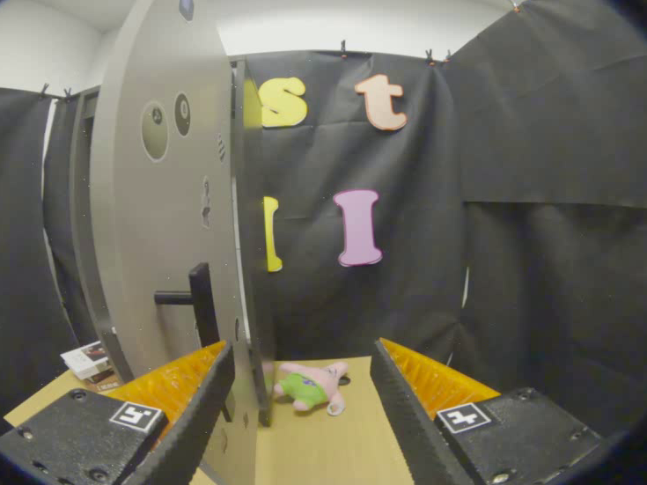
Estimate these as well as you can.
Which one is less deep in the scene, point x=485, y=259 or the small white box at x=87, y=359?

The small white box at x=87, y=359.

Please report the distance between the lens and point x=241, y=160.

Around 46.1 cm.

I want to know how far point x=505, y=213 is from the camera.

Around 83.4 cm.

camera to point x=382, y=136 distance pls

Around 101.1 cm.

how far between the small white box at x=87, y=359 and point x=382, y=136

Around 142.8 cm.

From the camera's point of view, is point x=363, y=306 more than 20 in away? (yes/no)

Yes.

